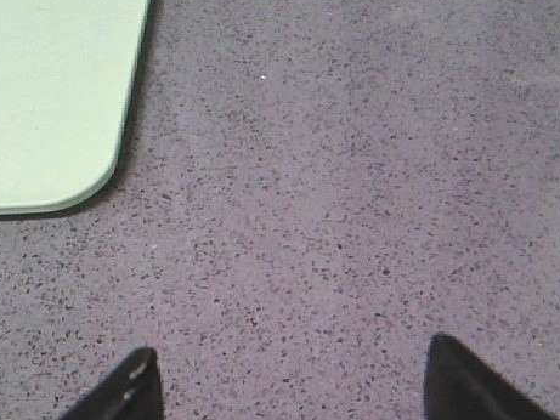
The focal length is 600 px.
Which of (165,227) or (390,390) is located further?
(165,227)

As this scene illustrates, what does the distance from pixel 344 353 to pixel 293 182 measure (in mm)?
105

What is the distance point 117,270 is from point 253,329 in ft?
0.25

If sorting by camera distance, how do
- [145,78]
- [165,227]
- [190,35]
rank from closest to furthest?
[165,227] < [145,78] < [190,35]

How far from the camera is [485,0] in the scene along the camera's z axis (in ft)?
1.41

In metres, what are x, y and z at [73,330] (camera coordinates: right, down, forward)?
(-0.095, 0.055, 0.276)

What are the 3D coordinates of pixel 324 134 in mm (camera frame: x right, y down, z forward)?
(26, -44, 350)

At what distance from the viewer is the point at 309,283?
28.5 centimetres

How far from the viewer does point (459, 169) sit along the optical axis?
1.073 ft

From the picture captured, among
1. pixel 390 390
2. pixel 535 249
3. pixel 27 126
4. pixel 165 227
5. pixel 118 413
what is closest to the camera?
pixel 118 413

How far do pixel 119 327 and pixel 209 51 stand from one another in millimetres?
211

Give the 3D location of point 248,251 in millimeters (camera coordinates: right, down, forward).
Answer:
(-16, 21, 299)

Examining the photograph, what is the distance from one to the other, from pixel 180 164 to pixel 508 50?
0.739ft

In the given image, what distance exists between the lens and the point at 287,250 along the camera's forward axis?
298mm

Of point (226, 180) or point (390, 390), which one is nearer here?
point (390, 390)

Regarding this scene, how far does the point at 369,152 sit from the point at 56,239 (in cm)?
17.5

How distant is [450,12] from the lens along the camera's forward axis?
423mm

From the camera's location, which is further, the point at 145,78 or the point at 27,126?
the point at 145,78

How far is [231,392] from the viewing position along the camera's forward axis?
25.2cm

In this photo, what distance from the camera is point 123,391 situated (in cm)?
9.3

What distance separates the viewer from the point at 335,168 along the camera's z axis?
0.33 metres

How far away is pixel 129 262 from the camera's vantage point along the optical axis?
11.77 inches

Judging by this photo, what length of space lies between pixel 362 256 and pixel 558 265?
0.09 meters
